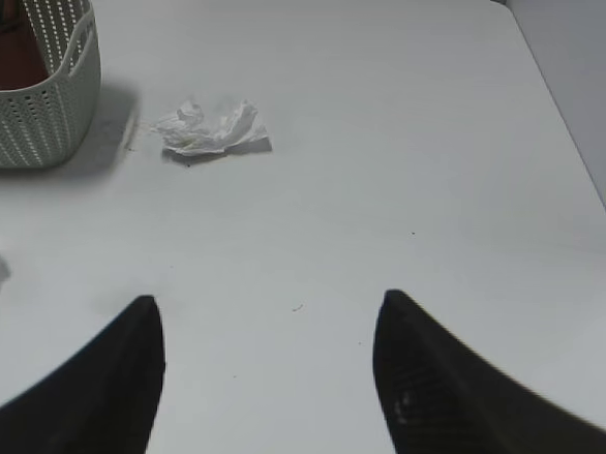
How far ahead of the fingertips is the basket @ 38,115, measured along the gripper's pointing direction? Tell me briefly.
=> 27.6 cm forward.
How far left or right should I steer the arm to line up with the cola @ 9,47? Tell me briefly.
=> 19.2 cm to the left.
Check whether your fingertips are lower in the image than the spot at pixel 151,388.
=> No.
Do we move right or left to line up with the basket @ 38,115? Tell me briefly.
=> Looks like left.
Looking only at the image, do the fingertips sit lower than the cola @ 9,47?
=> Yes.
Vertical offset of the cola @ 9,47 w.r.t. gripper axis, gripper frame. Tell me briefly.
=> Estimate: 3.9 cm up.
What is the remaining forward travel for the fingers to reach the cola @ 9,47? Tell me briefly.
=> 31.5 cm forward.
